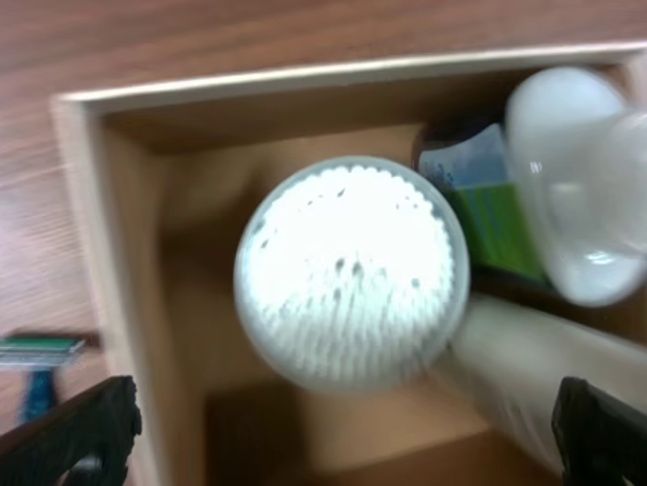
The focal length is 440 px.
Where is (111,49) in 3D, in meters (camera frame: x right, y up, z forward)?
(-0.100, 0.091, 0.211)

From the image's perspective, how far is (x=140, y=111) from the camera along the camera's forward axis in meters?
0.13

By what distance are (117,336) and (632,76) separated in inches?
7.18

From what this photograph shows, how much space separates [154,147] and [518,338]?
0.16 metres

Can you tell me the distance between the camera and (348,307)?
150 mm

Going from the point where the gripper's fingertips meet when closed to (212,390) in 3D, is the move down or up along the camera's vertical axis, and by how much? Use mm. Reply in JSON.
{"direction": "down", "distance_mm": 41}

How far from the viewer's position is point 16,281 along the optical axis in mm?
212

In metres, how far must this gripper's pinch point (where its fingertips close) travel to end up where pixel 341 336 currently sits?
0.06

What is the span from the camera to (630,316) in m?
0.17

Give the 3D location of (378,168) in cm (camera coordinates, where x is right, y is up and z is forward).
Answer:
(1.9, 2.5, 14.8)

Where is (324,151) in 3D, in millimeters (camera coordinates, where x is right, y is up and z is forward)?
(1, 47, 225)

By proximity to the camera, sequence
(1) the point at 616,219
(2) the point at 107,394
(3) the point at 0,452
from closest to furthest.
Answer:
(3) the point at 0,452 → (2) the point at 107,394 → (1) the point at 616,219

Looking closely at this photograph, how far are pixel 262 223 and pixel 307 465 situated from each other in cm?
15.5

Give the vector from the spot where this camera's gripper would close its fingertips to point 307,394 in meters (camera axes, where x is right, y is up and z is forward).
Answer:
(-0.013, -0.047, 0.138)

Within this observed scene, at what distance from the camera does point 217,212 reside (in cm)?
21.9

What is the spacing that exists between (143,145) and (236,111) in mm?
56

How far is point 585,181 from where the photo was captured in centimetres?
11.7

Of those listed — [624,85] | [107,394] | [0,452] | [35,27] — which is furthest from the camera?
[35,27]

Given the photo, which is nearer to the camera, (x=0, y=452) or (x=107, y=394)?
(x=0, y=452)

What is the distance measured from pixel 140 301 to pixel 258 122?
0.08m

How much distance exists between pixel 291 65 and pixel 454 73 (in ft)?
0.35

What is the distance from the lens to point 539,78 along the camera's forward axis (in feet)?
0.43

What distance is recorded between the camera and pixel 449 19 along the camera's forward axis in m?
0.23

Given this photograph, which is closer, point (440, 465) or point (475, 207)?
point (475, 207)

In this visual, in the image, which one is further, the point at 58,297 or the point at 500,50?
the point at 500,50

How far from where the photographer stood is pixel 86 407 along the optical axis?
80mm

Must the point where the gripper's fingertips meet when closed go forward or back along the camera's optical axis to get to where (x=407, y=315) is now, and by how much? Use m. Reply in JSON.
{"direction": "forward", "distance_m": 0.057}
